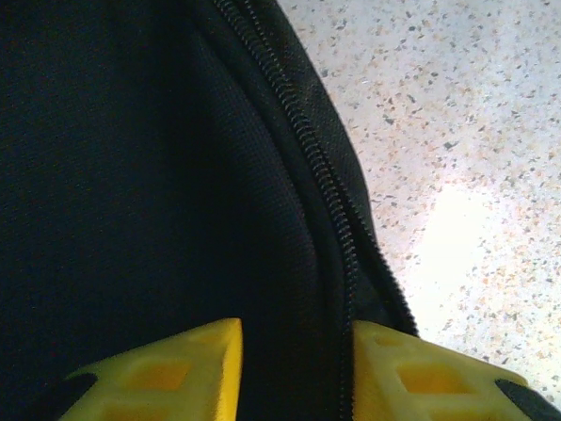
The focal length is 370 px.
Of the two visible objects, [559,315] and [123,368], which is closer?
[123,368]

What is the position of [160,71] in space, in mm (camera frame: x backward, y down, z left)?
(-141, -54, 46)

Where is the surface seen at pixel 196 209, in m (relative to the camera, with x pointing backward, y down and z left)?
(-0.143, 0.000, 0.033)

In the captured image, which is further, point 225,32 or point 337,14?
point 337,14

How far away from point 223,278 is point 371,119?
96 mm

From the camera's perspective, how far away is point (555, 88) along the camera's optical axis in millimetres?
184

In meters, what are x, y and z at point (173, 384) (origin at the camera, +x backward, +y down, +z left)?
(-0.074, 0.035, 0.021)

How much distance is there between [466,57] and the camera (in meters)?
0.176

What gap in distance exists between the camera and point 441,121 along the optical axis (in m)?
0.172

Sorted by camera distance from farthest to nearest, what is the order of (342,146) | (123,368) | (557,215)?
(557,215)
(342,146)
(123,368)

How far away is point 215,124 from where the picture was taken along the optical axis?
0.128m

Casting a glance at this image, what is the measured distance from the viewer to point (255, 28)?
124mm

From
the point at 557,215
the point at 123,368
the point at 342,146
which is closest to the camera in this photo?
the point at 123,368

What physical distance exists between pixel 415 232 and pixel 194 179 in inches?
3.95

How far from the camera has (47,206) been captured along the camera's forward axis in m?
0.139

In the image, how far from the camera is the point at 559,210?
17.9 cm

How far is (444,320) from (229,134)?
0.415 ft

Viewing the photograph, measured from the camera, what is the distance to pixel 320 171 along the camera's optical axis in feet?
0.373

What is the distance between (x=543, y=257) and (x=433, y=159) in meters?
0.075

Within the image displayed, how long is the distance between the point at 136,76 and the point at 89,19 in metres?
0.029

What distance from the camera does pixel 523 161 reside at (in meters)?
0.178

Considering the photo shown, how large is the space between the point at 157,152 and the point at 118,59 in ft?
0.130
